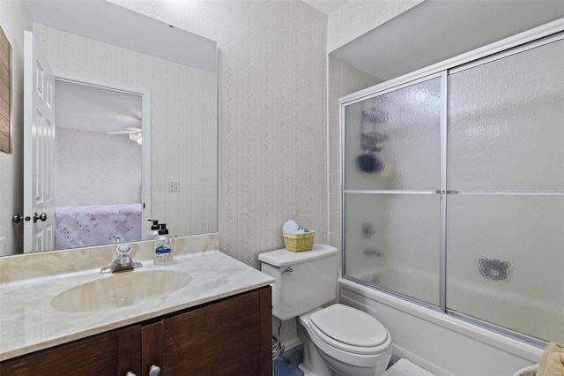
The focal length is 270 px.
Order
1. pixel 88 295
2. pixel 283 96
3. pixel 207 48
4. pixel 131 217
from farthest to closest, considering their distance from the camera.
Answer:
pixel 283 96
pixel 207 48
pixel 131 217
pixel 88 295

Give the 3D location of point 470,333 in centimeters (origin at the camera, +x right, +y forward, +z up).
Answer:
(101, 144, -78)

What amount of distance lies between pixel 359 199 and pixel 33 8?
6.77ft

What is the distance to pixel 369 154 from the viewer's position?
2061 mm

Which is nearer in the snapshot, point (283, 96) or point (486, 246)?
point (486, 246)

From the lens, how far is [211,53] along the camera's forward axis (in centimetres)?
150

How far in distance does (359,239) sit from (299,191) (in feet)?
2.10

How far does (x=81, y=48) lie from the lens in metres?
1.15

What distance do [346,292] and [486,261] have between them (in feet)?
3.21

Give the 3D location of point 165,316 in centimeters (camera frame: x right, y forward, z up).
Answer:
(-34, 79, -38)

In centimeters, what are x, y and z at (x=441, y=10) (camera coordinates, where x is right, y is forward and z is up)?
(95, 161, 106)

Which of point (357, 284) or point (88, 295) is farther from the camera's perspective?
point (357, 284)

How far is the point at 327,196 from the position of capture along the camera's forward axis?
6.95 feet

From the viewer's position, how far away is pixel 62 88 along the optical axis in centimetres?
112

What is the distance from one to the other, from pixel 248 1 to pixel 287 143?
0.90m

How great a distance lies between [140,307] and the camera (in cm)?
78

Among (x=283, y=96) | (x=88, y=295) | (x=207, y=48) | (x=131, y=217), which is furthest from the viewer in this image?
(x=283, y=96)

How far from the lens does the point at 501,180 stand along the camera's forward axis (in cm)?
140

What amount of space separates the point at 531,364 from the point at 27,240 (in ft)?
7.39

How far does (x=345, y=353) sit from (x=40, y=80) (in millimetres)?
1758

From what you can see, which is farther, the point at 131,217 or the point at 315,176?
the point at 315,176

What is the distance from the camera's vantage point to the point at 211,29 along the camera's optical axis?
4.98ft

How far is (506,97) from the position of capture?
1.39 metres
